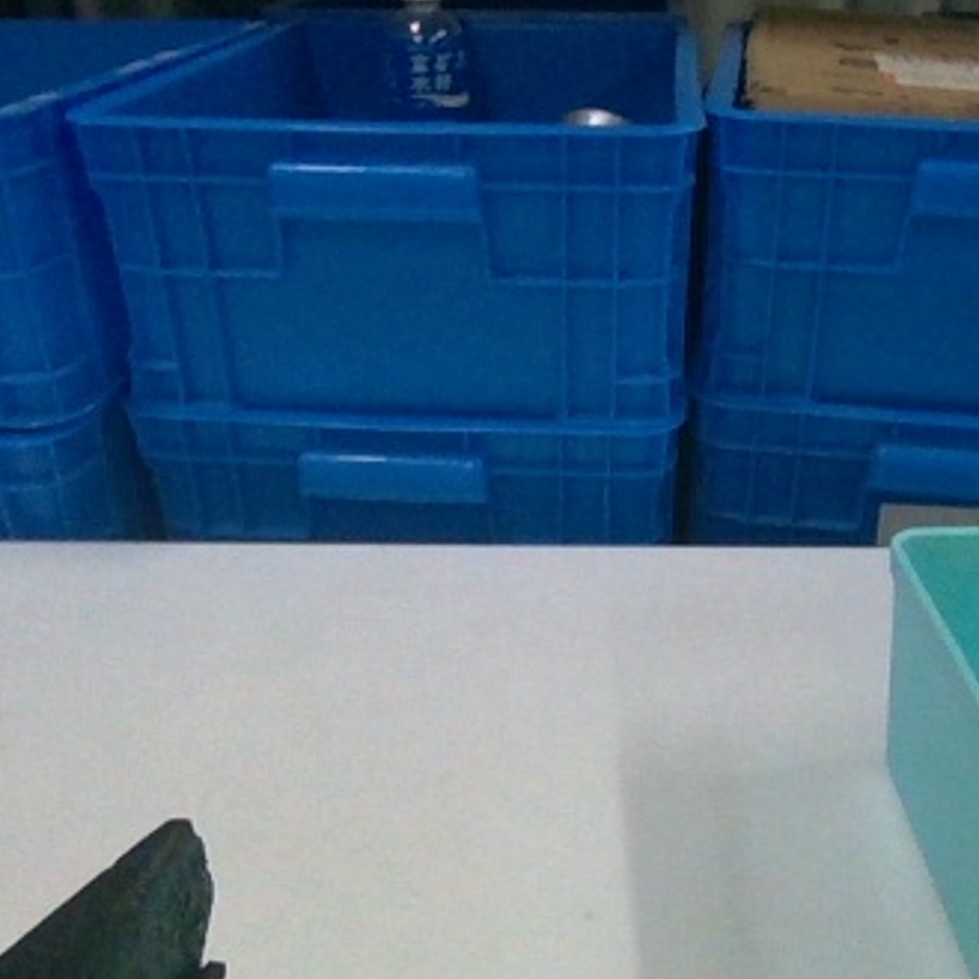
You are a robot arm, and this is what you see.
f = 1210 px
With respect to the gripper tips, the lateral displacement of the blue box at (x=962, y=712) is 104 millimetres to the right.
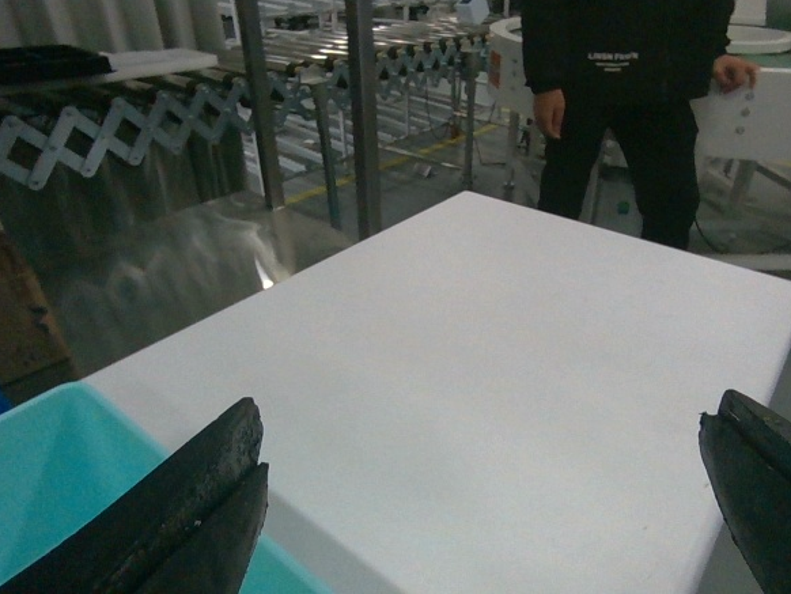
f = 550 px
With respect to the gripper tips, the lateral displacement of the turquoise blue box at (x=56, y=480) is 243 millimetres to the left.
